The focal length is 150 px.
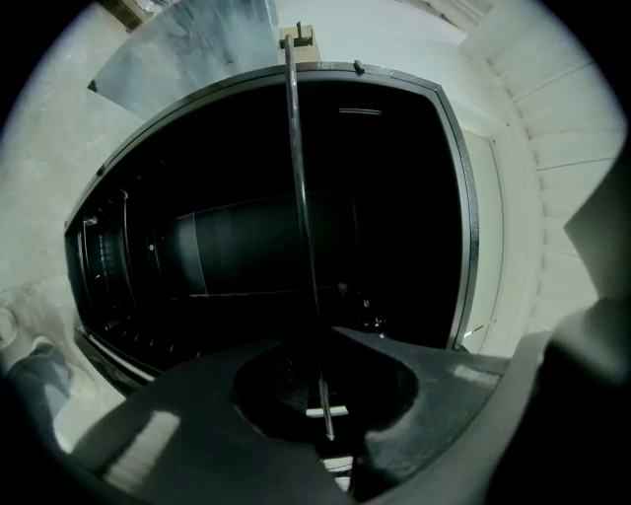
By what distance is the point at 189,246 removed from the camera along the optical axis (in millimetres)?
381

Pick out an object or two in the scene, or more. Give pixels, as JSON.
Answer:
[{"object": "black fridge", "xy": [198, 257]}, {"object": "shelf", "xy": [251, 249]}]

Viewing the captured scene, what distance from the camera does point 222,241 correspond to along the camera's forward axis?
1.237 feet

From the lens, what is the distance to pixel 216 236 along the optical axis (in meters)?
0.38
